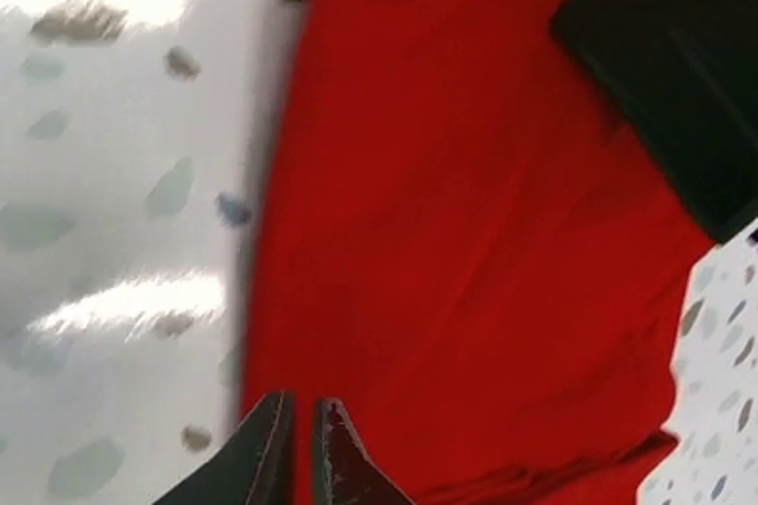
Q1. Tell me the along-axis distance from the gripper's tips to the red cloth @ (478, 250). Answer in mm.
A1. Approximately 78 millimetres

Q2. How far sideways must you move the gripper to be aligned with the red cloth? Answer in mm.
A2. Right 49 millimetres

